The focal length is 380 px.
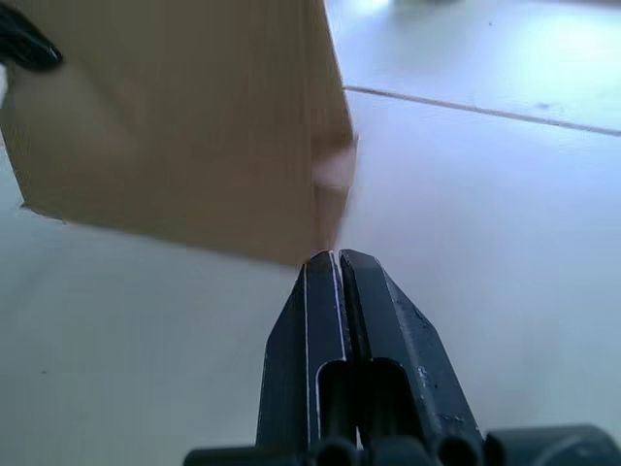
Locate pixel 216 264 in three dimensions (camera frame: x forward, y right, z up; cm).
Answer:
(22.6, -5.3, -1.9)

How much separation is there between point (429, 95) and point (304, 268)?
0.248 meters

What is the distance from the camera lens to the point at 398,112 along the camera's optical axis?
27.9 centimetres

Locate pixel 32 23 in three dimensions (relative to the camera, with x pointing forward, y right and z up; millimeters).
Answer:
(201, -145, 111)

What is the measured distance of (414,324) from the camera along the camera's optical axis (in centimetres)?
6.8

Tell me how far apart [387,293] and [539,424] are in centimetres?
12.6

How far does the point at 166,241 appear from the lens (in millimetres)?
246

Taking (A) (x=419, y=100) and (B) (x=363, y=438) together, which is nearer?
(B) (x=363, y=438)

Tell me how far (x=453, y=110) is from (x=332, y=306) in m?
0.244

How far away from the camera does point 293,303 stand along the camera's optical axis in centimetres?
7.4

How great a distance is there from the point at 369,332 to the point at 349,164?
0.647 feet

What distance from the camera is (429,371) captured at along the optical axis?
6.1 centimetres

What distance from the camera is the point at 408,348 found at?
62mm

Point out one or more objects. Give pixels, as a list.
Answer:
- bag [175,126]

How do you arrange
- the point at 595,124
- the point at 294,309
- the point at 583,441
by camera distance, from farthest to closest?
1. the point at 595,124
2. the point at 294,309
3. the point at 583,441

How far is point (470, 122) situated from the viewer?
259mm

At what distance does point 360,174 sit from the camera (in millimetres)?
246
